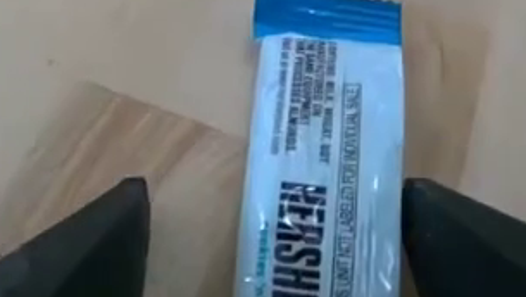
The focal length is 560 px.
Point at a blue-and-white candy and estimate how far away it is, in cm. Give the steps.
Position in the image: (323, 202)
Edge pixels: (243, 196), (401, 214)
Size in pixels = √((401 - 243)² + (214 - 196)²) = 159 px
Actual size ≈ 3.0 cm
Distance = focal length · actual size / size in pixels = 560 · 3.0 / 159 = 10.6 cm
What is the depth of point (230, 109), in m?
0.123
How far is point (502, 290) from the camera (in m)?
0.073
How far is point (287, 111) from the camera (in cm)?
11.4
